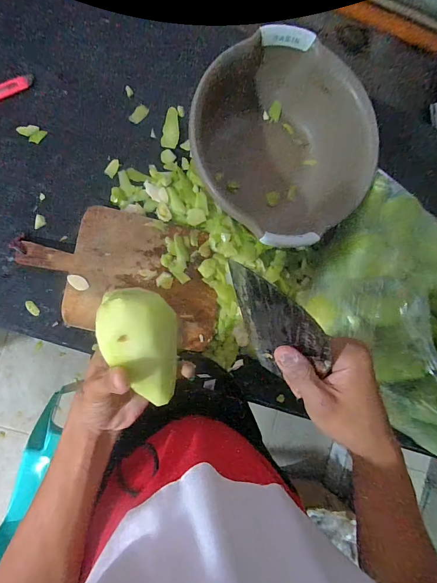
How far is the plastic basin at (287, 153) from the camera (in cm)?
64.2
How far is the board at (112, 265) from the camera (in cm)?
62.5
